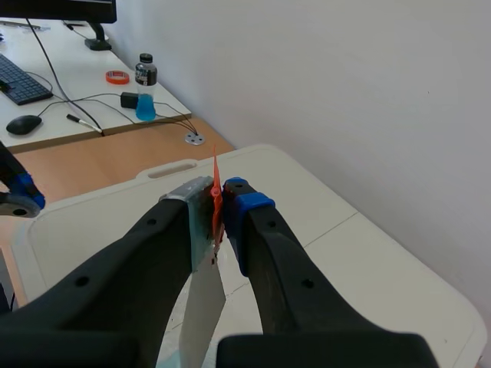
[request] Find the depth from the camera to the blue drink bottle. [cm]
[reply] About 97.1 cm.
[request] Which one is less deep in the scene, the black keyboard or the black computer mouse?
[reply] The black computer mouse.
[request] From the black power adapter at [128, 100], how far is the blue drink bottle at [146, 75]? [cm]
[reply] About 16.4 cm.
